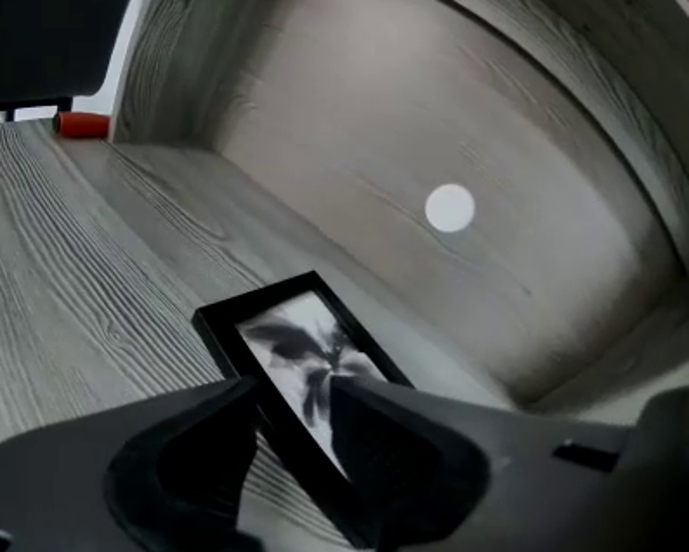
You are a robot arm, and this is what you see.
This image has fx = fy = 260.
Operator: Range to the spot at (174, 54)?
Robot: 16.5cm
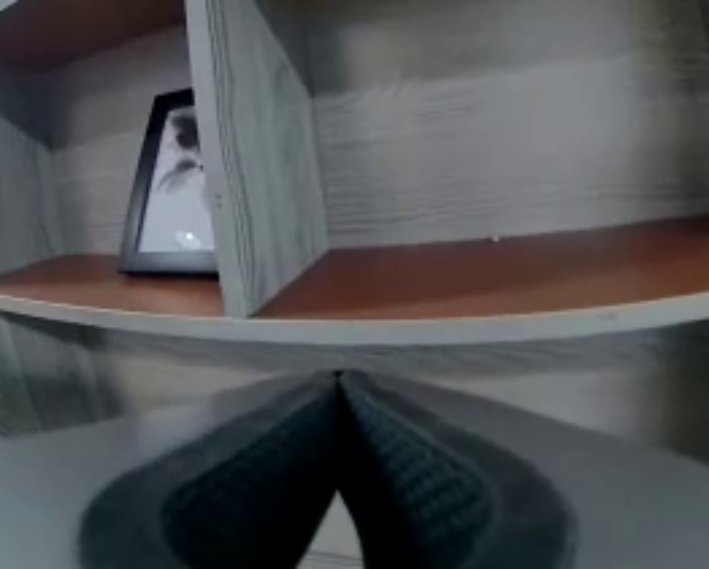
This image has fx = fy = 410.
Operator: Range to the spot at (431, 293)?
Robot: 20.0cm
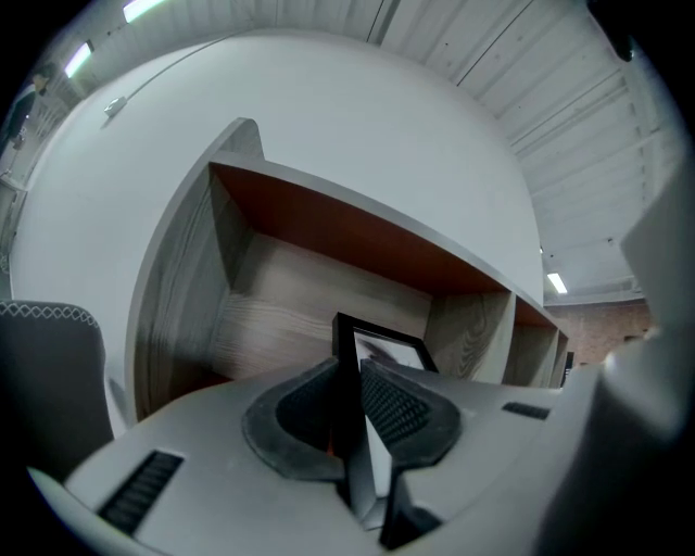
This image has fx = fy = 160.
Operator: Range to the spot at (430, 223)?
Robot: 28.5cm
